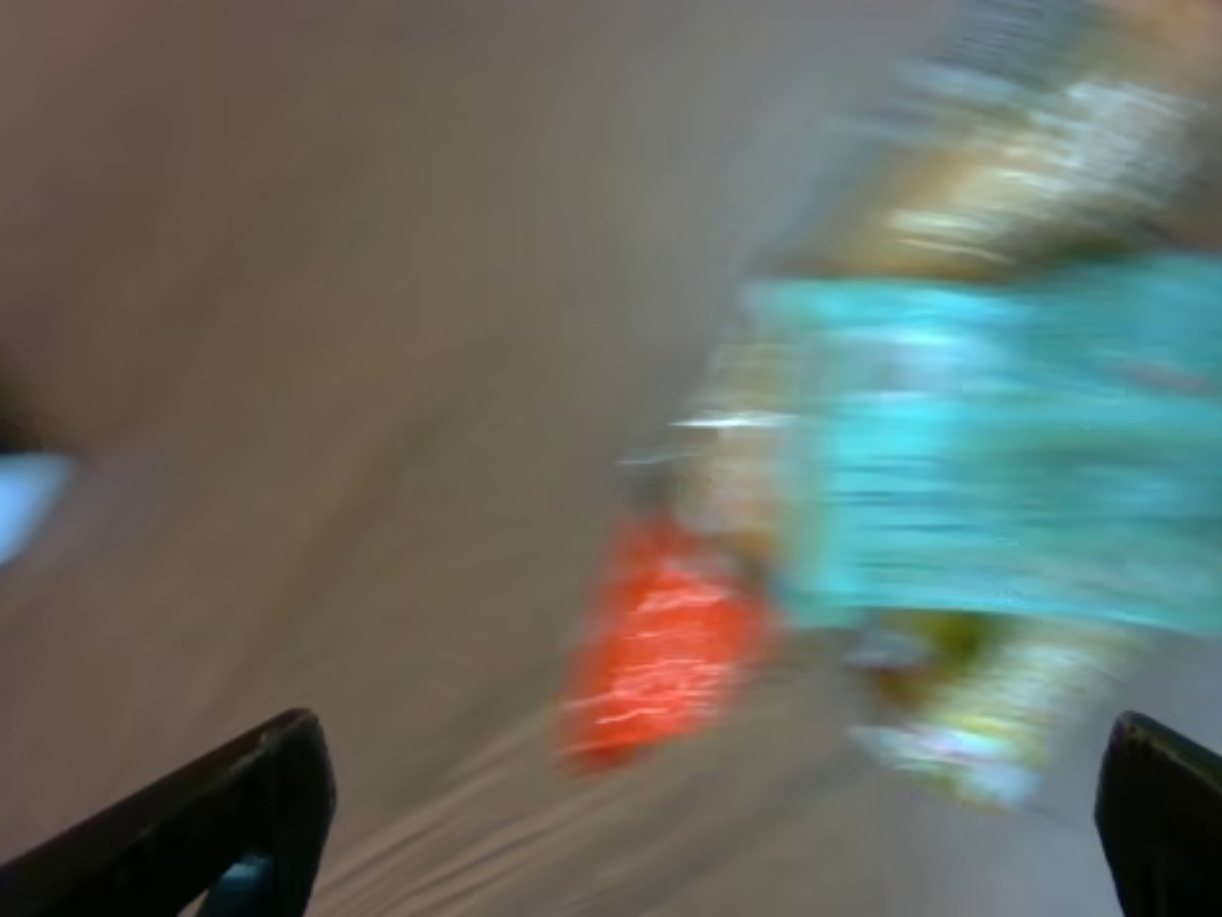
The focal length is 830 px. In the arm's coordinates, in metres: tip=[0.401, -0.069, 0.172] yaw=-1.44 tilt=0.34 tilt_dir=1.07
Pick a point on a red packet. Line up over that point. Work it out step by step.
Red packet: at (675, 640)
Where the gripper would land: (844, 486)
Offset right in the image ≈ -0.043 m
Offset up in the image ≈ -0.046 m
Image right, in the arm's axes = (cos(yaw), sin(yaw)) = (cos(-1.44), sin(-1.44)) = (0.130, -0.991)
Image up, in the arm's axes = (-sin(yaw), cos(yaw)) = (0.991, 0.130)
Move = offset right · image right + offset up · image up = -0.043 · (0.130, -0.991) + (-0.046) · (0.991, 0.130) = (-0.051, 0.037) m
Goal = tip + move = (0.401, -0.069) + (-0.051, 0.037) = (0.350, -0.032) m
Distance to move = √((-0.051)² + 0.037²) = 0.063 m
Already lined up (within 0.02 m)? 0.063 ≥ 0.02, so no
